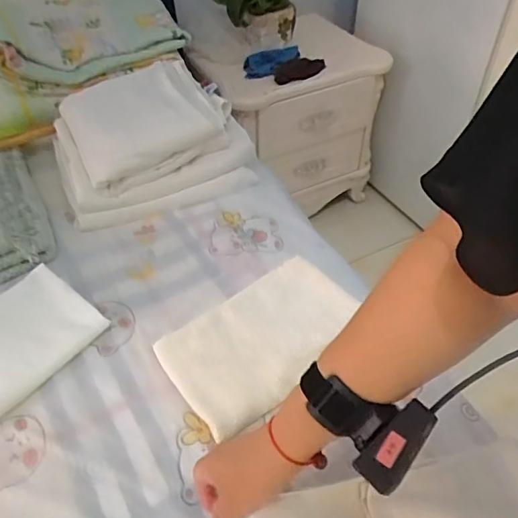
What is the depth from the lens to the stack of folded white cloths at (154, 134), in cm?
84.8
